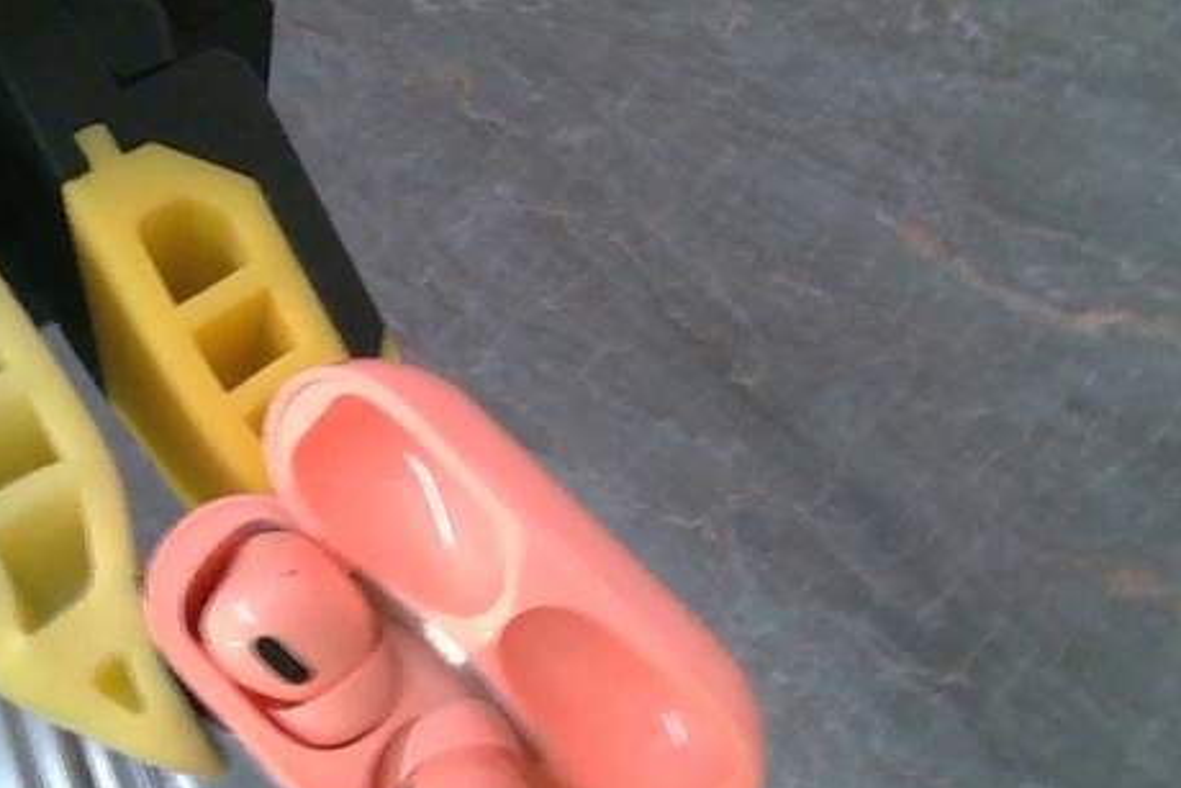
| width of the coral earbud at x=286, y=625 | 16 mm |
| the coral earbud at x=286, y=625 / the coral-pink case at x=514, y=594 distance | 22 mm |
